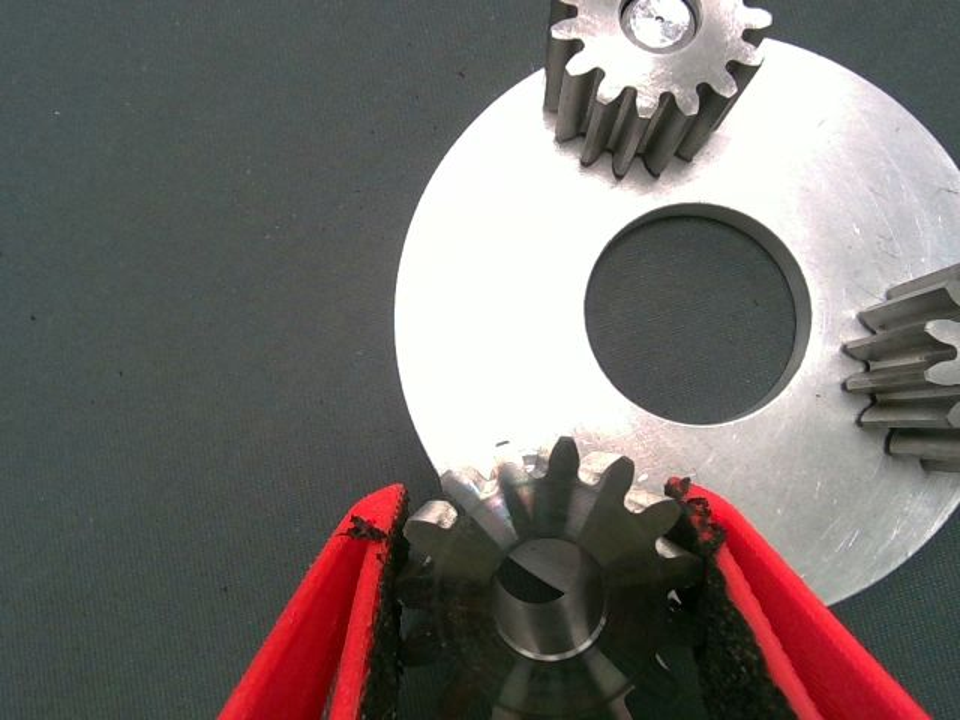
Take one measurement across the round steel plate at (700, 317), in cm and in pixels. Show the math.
True size ≈ 10.9 cm
Endpoints: (647, 475), (791, 47)
Size in pixels = √((791 − 647)² + (475 − 47)²) = 452 px
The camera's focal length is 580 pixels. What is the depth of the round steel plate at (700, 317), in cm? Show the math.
Depth = focal length × true size / size in pixels = 580 × 10.9 / 452 = 14.0 cm
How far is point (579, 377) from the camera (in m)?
0.131
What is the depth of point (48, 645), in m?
0.126
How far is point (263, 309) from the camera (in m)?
0.137
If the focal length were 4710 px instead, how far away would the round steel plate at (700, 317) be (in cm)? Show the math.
Depth = focal length × true size / size in pixels = 4710 × 10.9 / 452 = 113.6 cm
